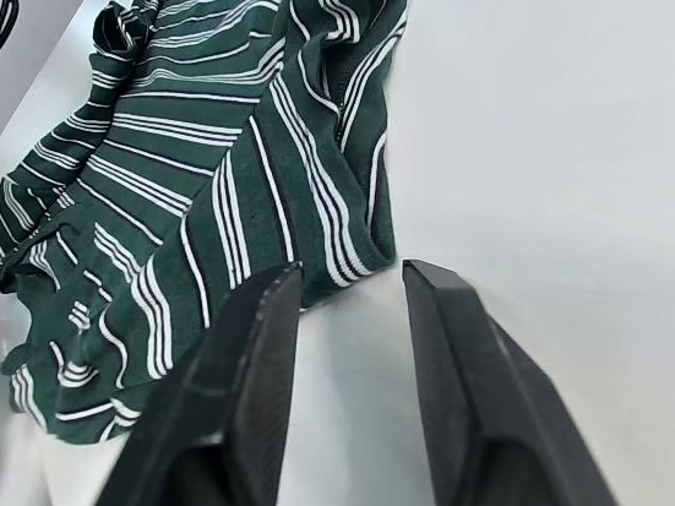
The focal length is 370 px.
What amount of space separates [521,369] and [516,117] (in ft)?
0.279

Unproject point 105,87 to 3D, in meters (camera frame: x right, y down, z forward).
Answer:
(-0.193, -0.138, 0.316)

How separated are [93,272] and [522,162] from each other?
236 mm

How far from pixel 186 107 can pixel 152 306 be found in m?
0.140

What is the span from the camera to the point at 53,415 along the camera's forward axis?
0.606ft

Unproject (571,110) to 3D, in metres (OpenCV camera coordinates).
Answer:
(0.066, -0.040, 0.106)

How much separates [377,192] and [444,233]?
0.094ft

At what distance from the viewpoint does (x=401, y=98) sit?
0.141 m

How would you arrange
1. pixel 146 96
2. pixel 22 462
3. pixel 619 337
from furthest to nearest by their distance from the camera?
pixel 146 96 > pixel 22 462 > pixel 619 337

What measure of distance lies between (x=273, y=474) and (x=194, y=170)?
0.582 ft

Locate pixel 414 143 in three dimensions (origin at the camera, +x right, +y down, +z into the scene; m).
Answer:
(0.027, -0.038, 0.131)

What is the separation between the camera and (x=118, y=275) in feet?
0.687

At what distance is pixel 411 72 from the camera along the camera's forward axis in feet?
0.468

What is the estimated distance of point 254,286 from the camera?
8.0 centimetres

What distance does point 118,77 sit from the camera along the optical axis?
31.7 cm

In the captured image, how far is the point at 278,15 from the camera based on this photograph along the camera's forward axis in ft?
0.586

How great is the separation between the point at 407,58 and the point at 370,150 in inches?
1.64

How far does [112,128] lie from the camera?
12.42 inches

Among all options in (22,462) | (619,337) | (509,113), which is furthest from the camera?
(22,462)

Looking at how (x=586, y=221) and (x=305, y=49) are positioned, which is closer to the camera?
(x=586, y=221)

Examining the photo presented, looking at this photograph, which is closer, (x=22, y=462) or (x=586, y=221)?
(x=586, y=221)

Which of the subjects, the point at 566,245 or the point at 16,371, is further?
the point at 16,371

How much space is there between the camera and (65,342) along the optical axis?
0.684ft
